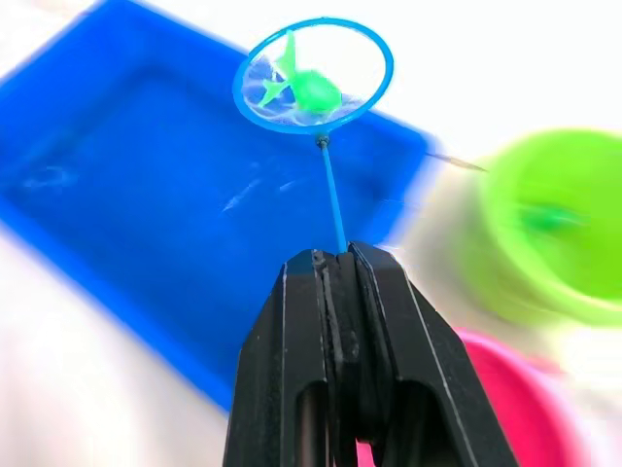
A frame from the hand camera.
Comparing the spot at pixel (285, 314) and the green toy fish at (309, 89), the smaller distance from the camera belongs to the spot at pixel (285, 314).
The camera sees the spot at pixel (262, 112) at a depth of 197 mm.
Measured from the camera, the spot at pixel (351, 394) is 60 mm away.
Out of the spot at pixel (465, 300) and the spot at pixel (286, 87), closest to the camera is the spot at pixel (286, 87).
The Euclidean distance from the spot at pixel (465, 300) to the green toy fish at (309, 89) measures 158 mm.
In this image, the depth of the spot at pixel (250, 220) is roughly 265 mm.
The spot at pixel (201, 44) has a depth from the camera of 272 mm.
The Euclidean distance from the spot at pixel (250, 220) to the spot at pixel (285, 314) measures 207 mm.
